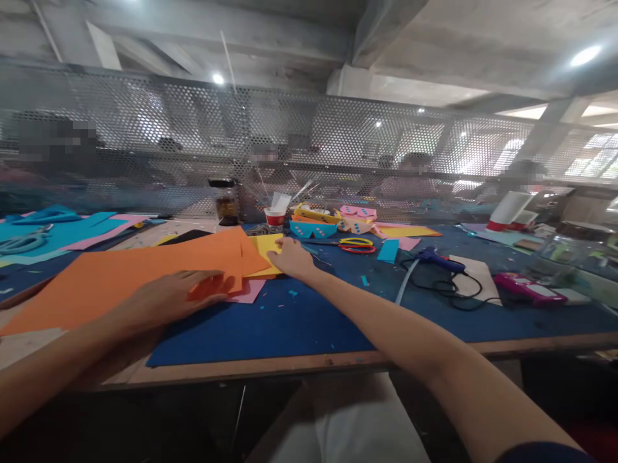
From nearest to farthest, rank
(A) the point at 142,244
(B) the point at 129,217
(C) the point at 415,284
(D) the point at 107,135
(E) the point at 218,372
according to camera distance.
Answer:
(E) the point at 218,372 → (C) the point at 415,284 → (A) the point at 142,244 → (B) the point at 129,217 → (D) the point at 107,135

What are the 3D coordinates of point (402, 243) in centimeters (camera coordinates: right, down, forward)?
(29.0, 4.7, 60.5)

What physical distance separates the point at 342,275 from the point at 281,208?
1.158ft

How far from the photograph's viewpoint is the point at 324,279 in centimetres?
31.8

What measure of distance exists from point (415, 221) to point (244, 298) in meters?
0.759

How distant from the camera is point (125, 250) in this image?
0.501 meters

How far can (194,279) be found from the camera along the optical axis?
1.055ft

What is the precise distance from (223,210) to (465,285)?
69.5cm

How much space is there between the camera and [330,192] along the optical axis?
1257 mm

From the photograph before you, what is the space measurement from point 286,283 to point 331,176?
4.356ft

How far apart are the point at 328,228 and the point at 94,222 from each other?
2.207ft

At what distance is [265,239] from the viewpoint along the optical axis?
55.5 centimetres

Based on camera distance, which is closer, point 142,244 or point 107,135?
point 142,244

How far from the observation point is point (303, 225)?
1.988 ft

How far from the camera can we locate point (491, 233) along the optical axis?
2.417 ft

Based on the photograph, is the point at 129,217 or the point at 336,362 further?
the point at 129,217

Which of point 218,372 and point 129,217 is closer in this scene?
point 218,372

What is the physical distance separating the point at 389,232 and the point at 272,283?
47.6 cm

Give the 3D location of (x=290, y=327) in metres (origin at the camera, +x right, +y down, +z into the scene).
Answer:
(-0.027, 0.185, 0.295)

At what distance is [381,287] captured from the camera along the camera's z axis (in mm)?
396

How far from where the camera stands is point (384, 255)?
52.1 cm

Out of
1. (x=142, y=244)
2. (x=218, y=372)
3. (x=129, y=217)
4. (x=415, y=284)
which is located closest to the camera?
(x=218, y=372)

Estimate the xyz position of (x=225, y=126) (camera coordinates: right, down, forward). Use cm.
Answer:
(-23.3, -39.2, 58.7)
